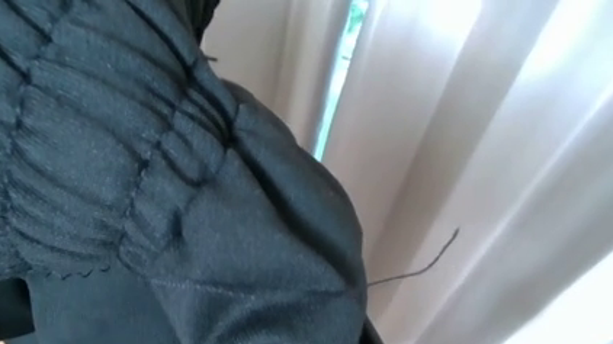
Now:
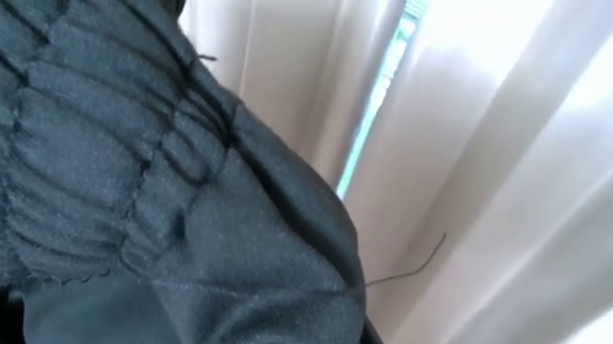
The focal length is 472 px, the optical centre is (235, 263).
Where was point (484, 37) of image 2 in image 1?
[436, 14]
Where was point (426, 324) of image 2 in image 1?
[408, 303]
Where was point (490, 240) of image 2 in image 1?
[461, 216]
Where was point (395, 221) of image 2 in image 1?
[369, 204]
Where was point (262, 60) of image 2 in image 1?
[221, 53]
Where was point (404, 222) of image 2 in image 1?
[377, 205]
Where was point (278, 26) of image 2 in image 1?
[233, 18]
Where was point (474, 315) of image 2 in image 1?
[454, 290]
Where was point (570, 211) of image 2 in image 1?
[536, 181]
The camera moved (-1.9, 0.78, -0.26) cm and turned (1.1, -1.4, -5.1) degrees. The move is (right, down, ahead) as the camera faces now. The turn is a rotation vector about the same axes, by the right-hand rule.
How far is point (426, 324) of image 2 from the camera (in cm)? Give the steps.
Same point in image 1: (408, 303)
Lens distortion: small
With the camera's turn undone = (408, 303) rotated by (-1.1, 1.4, 5.1) degrees = (417, 328)
Parallax in x = 417 - 426 = -9 px, too small to triangulate
Estimated depth ≈ 84.7 cm
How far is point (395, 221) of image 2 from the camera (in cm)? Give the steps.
Same point in image 1: (369, 204)
Lens distortion: small
With the camera's turn undone = (369, 204) rotated by (-1.1, 1.4, 5.1) degrees = (386, 225)
Parallax in x = 386 - 395 = -9 px, too small to triangulate
Estimated depth ≈ 78.6 cm
